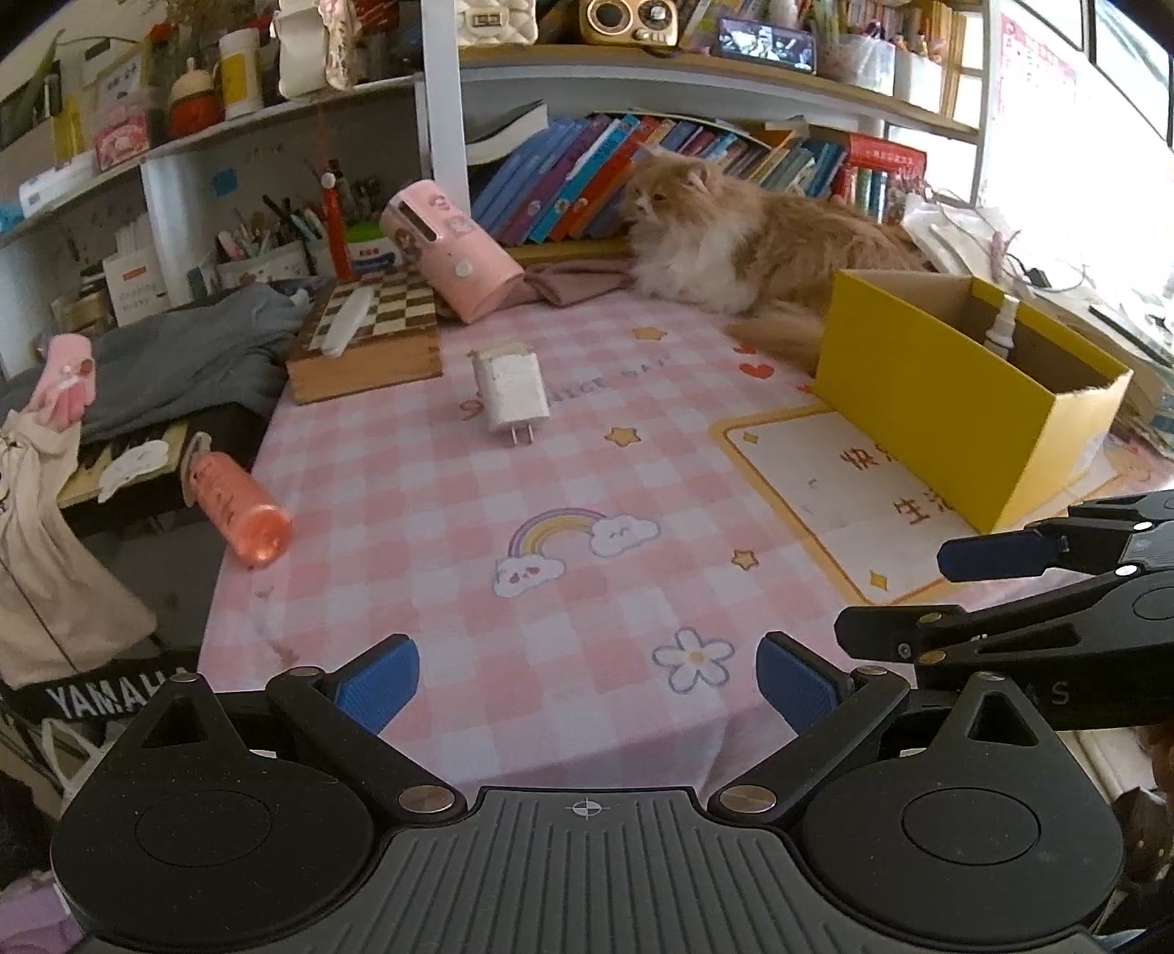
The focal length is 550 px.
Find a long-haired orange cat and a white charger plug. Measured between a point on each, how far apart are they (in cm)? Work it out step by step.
Long-haired orange cat: pixel (742, 235), depth ≈ 58.2 cm
White charger plug: pixel (511, 394), depth ≈ 38.5 cm
Gap in the image plane ≈ 34.0 cm
Depth gap = 58.2 − 38.5 = 19.7 cm
Distance = √(gap in the image plane² + depth gap²) = √(34.0² + 19.7²) = 39.3 cm
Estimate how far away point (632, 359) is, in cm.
50.7
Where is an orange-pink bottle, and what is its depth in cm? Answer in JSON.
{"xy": [239, 507], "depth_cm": 28.8}
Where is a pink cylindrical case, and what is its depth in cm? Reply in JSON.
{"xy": [451, 249], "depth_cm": 51.6}
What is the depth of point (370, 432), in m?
0.420
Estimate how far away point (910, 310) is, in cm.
33.2
